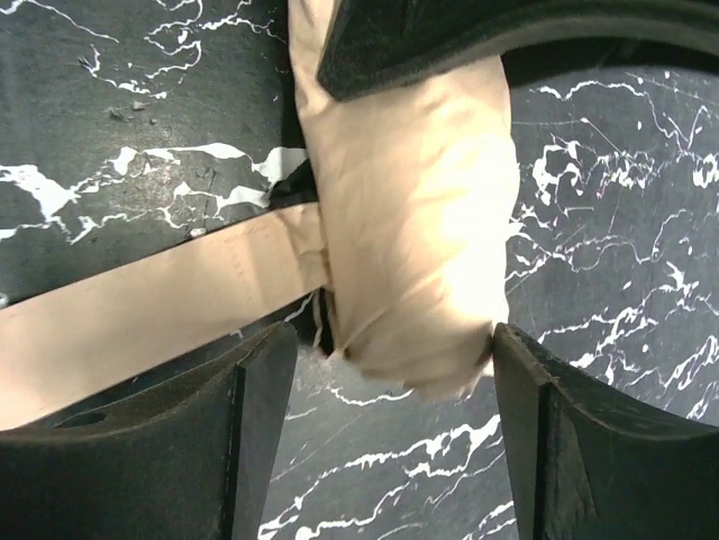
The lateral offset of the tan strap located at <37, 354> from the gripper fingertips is 9.4 cm left.
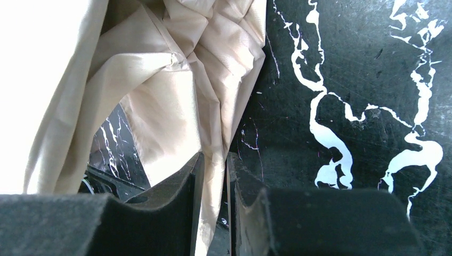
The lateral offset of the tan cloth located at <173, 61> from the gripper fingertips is 2.0 cm left.
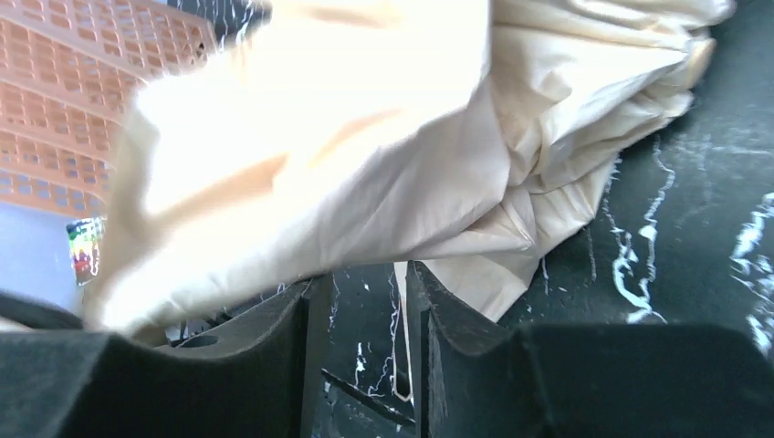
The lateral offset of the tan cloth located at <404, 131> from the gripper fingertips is 1.3 cm right.
